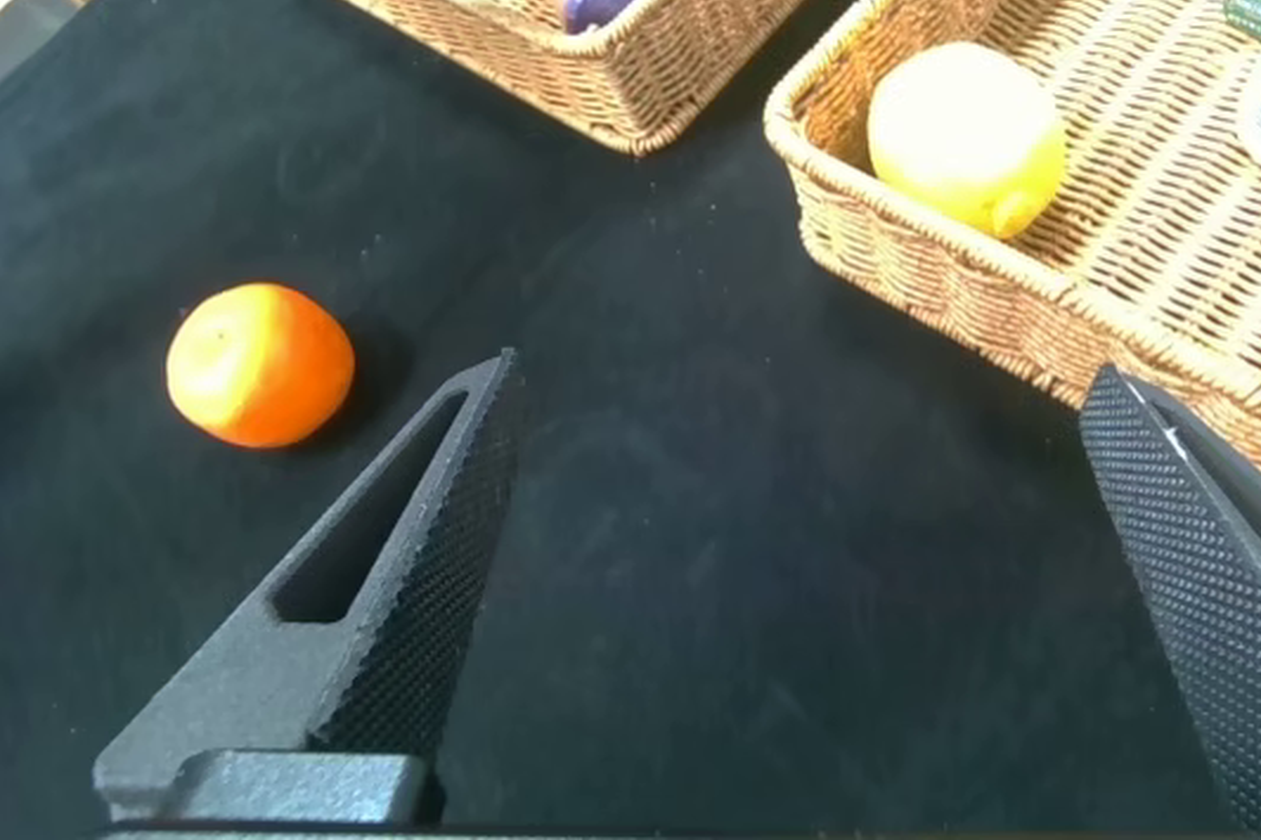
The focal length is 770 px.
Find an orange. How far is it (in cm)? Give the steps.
Position in the image: (261, 351)
Opposite edges: (182, 327), (339, 405)
Apparent size = sqrt((339 - 182)^2 + (405 - 327)^2) = 175 px
Physical size ≈ 7.5 cm
Distance from the camera = focal length * physical size / apparent size = 770 * 7.5 / 175 = 33.0 cm
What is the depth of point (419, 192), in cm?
41.4
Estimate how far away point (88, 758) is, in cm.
32.5
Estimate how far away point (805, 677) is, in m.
0.258
